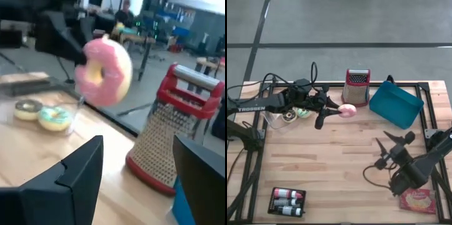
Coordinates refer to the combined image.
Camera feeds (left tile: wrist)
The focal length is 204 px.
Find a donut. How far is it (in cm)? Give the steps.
Location: (105, 70)
Endpoints: (92, 103), (116, 41)
Apparent span = sqrt((116 - 92)^2 + (103 - 41)^2) = 66 px
Physical span ≈ 8.1 cm
Depth = focal length * physical span / apparent span = 204 * 8.1 / 66 = 25.0 cm
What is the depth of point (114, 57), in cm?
23.3
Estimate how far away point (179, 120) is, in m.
0.390
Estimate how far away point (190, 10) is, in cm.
464.5
